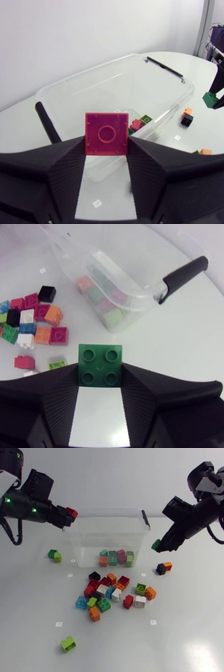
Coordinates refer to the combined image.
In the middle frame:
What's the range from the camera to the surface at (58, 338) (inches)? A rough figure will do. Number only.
10
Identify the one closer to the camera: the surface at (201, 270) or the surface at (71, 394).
surface at (71, 394)
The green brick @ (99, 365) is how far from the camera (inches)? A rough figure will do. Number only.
4
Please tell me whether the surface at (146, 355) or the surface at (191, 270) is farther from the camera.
surface at (146, 355)
